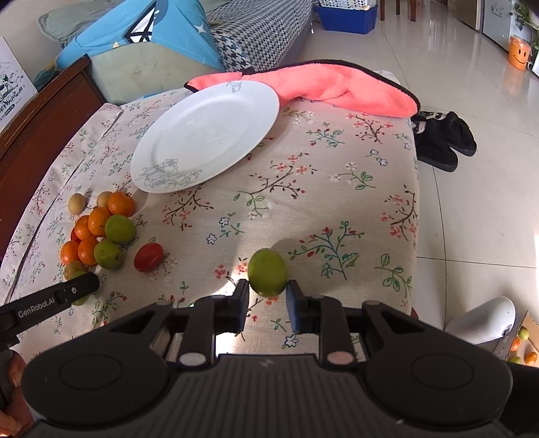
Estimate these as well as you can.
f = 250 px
width of the green fruit seen at (266, 270)?
(A) 23 mm
(B) 11 mm
A
Can you see whether the pink towel seen at (343, 84) or the red cherry tomato seen at (148, 257) is farther from the camera?
(A) the pink towel
(B) the red cherry tomato
A
Which is further off, the green fruit seen at (266, 270) or the white plate seen at (212, 128)?
(A) the white plate
(B) the green fruit
A
